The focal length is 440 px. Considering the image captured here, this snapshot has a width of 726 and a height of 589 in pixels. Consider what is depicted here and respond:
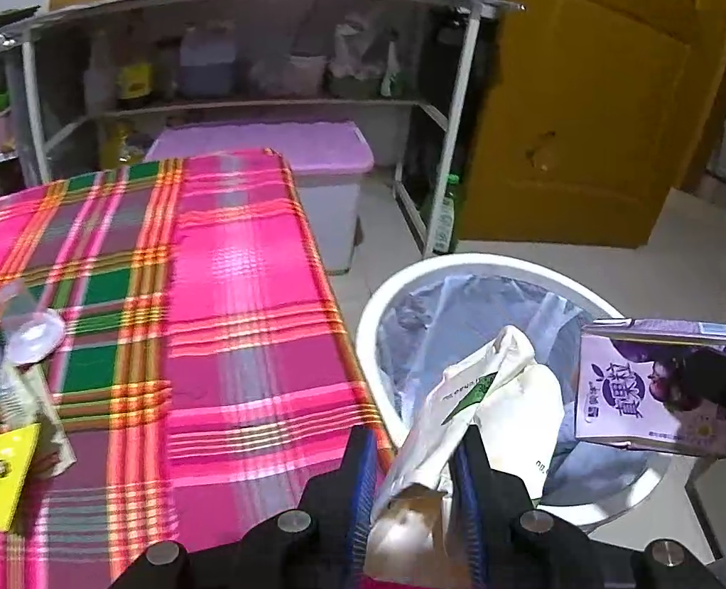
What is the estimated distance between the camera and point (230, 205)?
36.0cm

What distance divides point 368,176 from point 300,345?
1.360m

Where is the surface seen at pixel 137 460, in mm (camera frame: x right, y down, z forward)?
(-108, 74, 174)

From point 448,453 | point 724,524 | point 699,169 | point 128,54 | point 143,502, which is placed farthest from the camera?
point 699,169

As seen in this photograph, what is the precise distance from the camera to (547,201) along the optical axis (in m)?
1.246

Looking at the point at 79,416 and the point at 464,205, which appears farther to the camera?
the point at 464,205

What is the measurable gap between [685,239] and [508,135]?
120.0 cm

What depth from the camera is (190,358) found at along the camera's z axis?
0.225 meters

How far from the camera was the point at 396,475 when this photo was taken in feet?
0.359

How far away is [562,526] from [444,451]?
4.0 centimetres

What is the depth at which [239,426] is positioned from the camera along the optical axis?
0.643 ft

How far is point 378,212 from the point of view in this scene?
1.417 metres

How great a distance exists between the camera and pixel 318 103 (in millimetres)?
1115

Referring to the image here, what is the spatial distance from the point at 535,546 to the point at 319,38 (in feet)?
4.516

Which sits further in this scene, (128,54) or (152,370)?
(128,54)

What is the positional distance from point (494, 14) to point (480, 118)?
31.9 centimetres

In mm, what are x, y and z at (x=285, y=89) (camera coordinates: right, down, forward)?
(-224, -560, 1090)

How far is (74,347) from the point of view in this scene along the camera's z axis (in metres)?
0.223

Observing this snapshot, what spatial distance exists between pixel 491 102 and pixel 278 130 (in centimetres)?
55.8

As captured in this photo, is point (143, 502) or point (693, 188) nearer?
point (143, 502)

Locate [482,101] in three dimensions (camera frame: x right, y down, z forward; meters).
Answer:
(0.304, -0.519, 1.053)

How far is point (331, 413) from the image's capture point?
0.676ft

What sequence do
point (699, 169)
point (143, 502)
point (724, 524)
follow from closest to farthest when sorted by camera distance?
point (143, 502) → point (724, 524) → point (699, 169)
